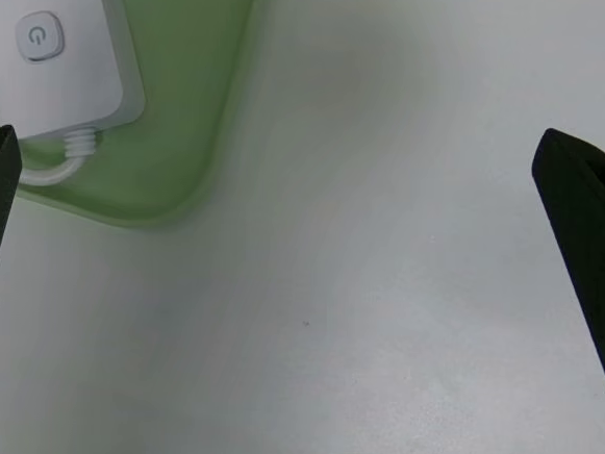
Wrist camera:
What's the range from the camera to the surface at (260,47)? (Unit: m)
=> 0.252 m from the camera.
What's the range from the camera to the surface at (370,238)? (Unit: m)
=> 0.258 m from the camera.
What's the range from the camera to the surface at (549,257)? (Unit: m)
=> 0.257 m from the camera.
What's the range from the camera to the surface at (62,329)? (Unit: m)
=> 0.268 m from the camera.
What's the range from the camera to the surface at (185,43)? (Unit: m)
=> 0.252 m from the camera.
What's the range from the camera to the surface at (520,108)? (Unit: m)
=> 0.251 m from the camera.
